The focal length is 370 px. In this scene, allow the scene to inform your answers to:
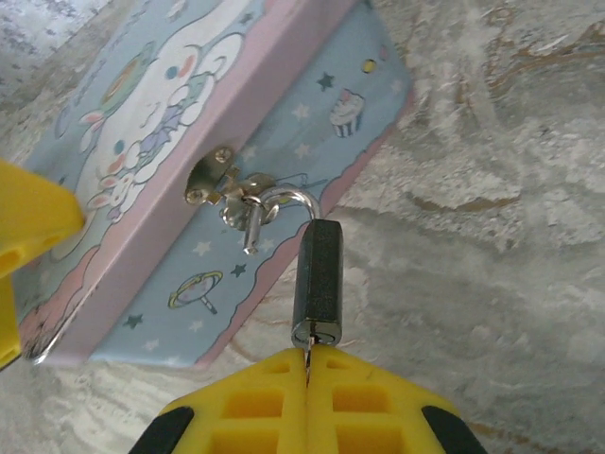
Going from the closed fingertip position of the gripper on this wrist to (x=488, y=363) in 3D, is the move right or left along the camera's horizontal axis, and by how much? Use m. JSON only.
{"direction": "right", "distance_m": 0.056}

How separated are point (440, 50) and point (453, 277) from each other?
0.10 metres

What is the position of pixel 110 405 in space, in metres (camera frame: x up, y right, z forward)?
(-0.099, -0.107, 0.203)

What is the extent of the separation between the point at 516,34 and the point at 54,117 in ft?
1.64

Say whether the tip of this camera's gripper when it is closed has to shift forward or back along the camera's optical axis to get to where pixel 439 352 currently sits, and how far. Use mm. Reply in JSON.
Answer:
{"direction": "forward", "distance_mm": 28}

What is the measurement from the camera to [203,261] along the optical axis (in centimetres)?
13.7

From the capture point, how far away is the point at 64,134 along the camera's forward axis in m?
0.17

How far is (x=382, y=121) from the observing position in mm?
156

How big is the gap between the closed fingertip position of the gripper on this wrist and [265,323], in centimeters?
7.4

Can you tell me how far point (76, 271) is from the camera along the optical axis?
12.0cm

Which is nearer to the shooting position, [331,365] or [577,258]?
[331,365]

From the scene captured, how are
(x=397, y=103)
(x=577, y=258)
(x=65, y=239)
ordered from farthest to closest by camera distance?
(x=397, y=103), (x=65, y=239), (x=577, y=258)

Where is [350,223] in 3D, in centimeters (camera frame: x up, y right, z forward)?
(0.2, 2.0, 15.9)

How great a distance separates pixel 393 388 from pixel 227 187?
82 millimetres

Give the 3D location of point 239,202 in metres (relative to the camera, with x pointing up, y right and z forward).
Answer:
(0.009, -0.022, 0.129)

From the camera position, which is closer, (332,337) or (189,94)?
(332,337)

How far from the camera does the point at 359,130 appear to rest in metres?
0.15

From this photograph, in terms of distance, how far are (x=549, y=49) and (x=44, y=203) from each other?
18.8 centimetres

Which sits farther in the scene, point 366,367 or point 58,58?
point 58,58

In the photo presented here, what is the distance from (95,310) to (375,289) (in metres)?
0.10

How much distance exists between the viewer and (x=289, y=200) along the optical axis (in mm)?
140

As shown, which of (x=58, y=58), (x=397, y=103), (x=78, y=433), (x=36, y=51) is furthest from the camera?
(x=36, y=51)

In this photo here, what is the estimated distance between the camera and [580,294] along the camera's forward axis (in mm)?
106

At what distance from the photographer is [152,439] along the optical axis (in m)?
0.06

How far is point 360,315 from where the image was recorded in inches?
5.58

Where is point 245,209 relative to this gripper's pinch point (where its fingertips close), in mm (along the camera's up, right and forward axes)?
(42, -22, 38)

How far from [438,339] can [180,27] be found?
15.2 centimetres
